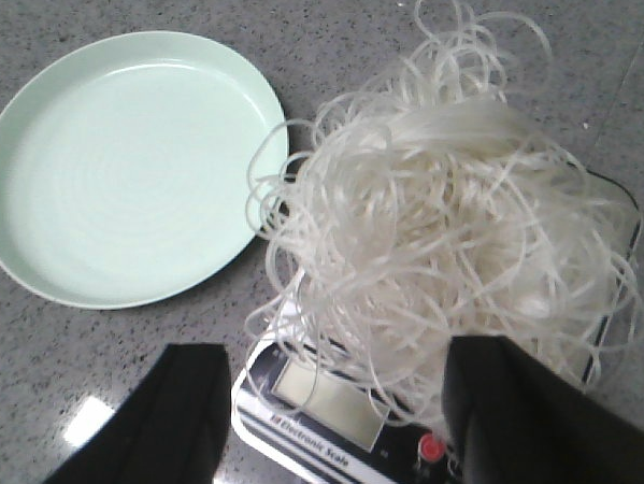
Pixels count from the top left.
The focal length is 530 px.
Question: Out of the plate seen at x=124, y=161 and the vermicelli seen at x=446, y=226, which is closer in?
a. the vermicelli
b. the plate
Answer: a

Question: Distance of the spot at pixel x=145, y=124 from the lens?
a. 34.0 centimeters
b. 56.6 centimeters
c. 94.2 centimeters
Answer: a

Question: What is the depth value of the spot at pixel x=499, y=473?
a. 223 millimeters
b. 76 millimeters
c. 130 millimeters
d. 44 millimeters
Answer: b

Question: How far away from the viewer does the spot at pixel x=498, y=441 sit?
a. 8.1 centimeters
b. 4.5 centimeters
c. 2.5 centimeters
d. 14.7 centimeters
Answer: a

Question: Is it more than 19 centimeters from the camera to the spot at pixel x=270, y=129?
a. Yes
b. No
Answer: a

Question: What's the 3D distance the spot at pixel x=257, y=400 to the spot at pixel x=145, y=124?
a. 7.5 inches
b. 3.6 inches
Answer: a

